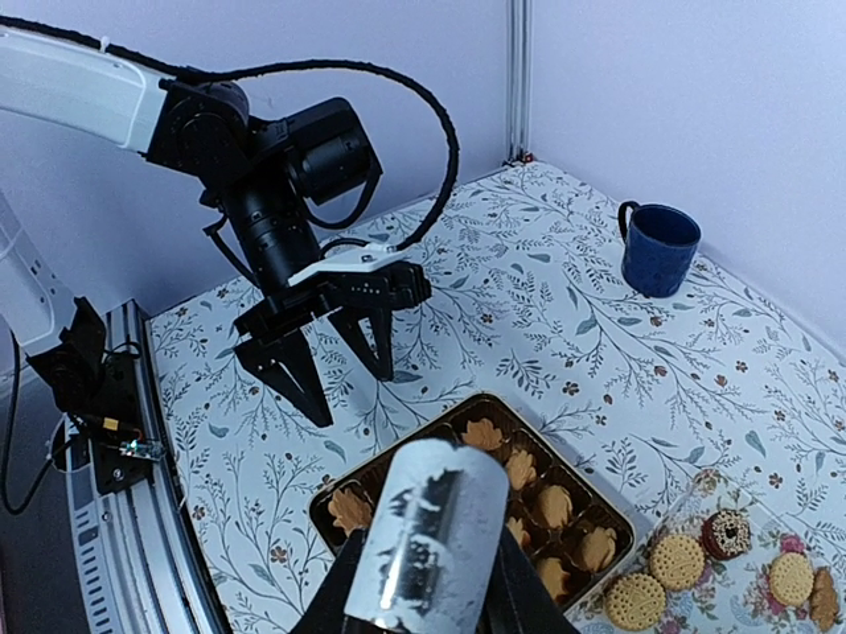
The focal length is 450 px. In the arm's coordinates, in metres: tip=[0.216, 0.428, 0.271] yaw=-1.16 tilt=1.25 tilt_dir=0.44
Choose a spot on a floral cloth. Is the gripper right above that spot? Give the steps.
Floral cloth: at (651, 390)
Where the gripper would land: (430, 544)
Gap right in the image ≈ 0.209 m
Gap up in the image ≈ 0.214 m
Image right, in the arm's axes = (cos(yaw), sin(yaw)) = (cos(-1.16), sin(-1.16)) = (0.399, -0.917)
Image up, in the arm's axes = (-sin(yaw), cos(yaw)) = (0.917, 0.399)
Move = gap right × image right + gap up × image up = 0.209 × (0.399, -0.917) + 0.214 × (0.917, 0.399) = (0.280, -0.106) m
Target = tip + move = (0.216, 0.428) + (0.280, -0.106) = (0.496, 0.322) m
Distance to move = √(0.280² + (-0.106)²) = 0.299 m
Lined up (within 0.02 m)? 0.299 ≥ 0.02, so no
